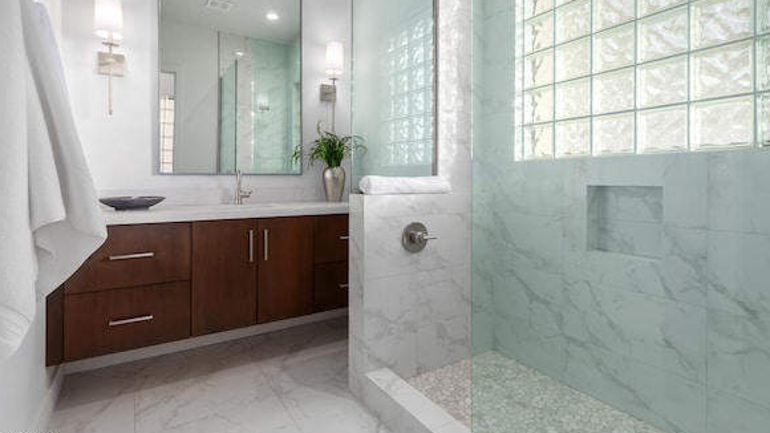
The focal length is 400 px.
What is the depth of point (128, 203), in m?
1.889
